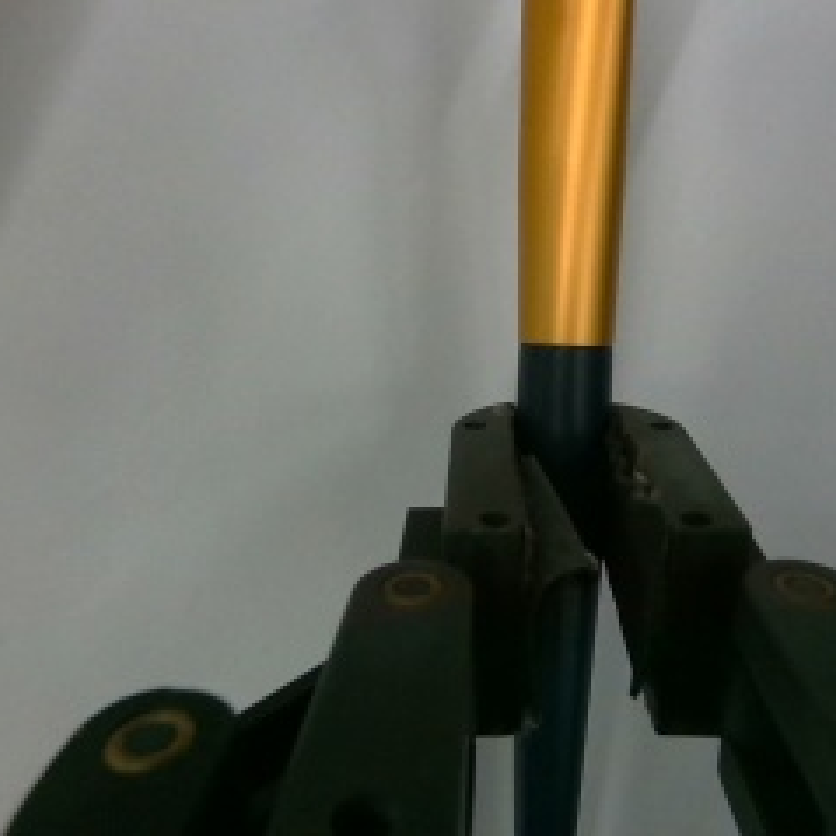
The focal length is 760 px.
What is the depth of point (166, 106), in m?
0.12
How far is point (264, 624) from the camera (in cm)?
12.3
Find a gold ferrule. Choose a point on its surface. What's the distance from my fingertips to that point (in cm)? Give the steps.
Where the fingertips would meet: at (565, 467), depth ≈ 11.4 cm
Gold ferrule: at (568, 208), depth ≈ 8.2 cm
Ahead = object depth − fingertip depth = 8.2 − 11.4 = -3.2 cm
Right of the fingertips ≈ -0.2 cm
Down from the fingertips ≈ -3.0 cm
Distance = √(ahead² + right² + down²) = √((-3.2)² + (-0.2)² + (-3.0)²) = 4.4 cm
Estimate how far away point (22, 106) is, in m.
0.12
